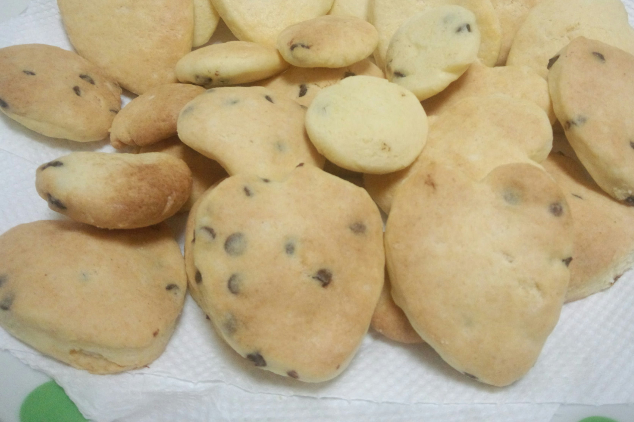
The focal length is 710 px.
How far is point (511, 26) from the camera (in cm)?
27.3
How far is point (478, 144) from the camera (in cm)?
22.2
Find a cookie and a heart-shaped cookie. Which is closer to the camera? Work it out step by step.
Cookie: pixel (480, 265), depth ≈ 20.0 cm
Heart-shaped cookie: pixel (129, 14), depth ≈ 25.6 cm
Compare the depths: 20.0 < 25.6
Answer: cookie
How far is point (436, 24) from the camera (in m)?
0.236
